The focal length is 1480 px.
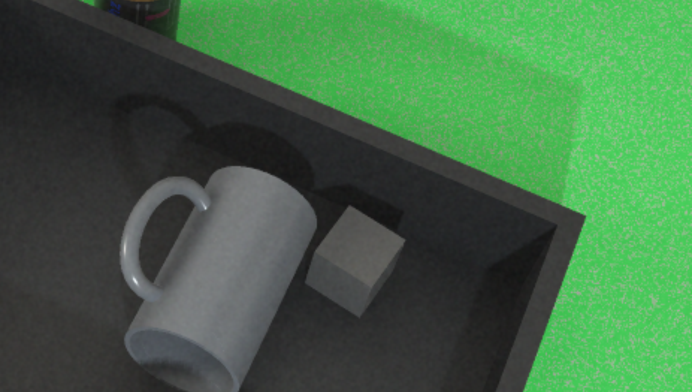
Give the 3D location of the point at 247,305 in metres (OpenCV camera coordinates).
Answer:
(-0.052, 0.058, 0.787)

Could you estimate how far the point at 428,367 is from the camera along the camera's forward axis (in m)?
0.85

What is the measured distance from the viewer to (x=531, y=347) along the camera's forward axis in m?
0.79

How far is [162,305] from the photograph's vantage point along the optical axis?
77.7cm

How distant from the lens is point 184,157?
2.949 feet

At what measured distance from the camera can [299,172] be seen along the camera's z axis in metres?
0.89

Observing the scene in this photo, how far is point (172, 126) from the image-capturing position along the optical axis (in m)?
0.90

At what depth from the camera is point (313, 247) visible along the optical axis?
2.893ft

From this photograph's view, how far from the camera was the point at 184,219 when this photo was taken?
87.7 cm

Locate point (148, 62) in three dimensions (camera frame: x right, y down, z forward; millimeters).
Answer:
(-114, -78, 856)

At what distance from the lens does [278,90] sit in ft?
2.78

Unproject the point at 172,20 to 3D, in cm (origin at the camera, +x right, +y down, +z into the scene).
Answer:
(-10.6, -10.7, 90.0)
